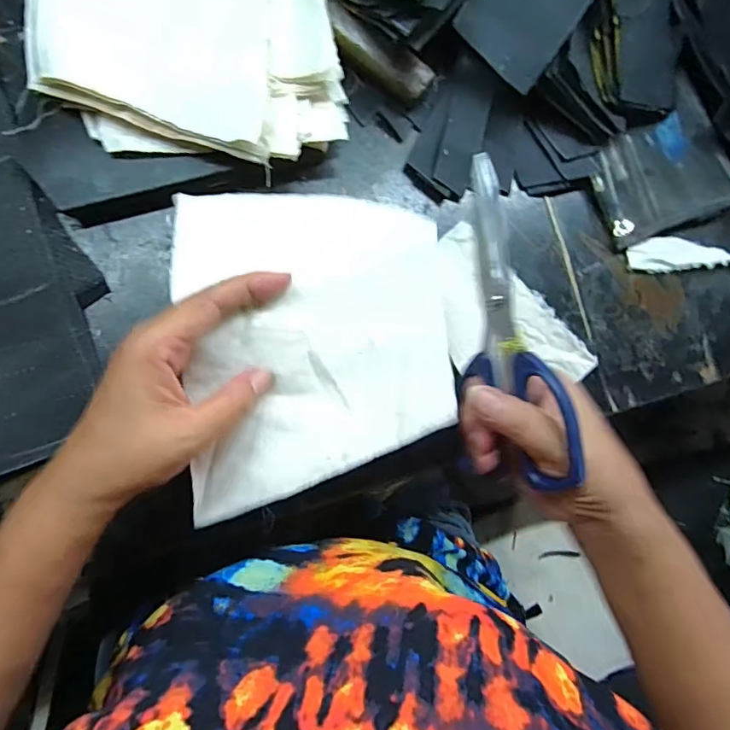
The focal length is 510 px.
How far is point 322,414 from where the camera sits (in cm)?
30.5

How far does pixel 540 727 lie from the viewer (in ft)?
0.68

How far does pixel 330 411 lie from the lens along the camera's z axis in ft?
1.00

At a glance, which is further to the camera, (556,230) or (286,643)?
(556,230)

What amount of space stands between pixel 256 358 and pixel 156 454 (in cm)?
7.5

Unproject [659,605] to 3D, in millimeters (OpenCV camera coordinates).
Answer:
(170, 137, 305)

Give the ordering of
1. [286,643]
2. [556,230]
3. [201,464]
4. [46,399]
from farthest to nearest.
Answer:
[556,230]
[46,399]
[201,464]
[286,643]

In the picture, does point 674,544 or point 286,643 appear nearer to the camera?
point 286,643

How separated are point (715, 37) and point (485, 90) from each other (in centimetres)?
19.5

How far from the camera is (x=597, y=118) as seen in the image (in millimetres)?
387

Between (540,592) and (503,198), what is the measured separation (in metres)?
0.45

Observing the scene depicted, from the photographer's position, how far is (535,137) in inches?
16.04

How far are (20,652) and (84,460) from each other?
0.11m

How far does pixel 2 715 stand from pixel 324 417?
0.23 metres

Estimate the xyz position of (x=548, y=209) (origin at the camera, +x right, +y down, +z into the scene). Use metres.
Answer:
(0.153, -0.132, 0.420)

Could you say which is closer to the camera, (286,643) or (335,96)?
(286,643)

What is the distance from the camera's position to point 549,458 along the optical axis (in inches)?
11.20

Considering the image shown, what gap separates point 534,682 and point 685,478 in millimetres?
536

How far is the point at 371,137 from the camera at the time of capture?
40.3cm

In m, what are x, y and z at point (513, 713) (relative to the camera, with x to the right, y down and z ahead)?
(0.059, 0.138, 0.212)

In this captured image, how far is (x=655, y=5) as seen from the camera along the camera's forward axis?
37.7 cm

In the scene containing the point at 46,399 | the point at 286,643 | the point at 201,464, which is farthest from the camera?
the point at 46,399

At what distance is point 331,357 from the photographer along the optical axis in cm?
30.4
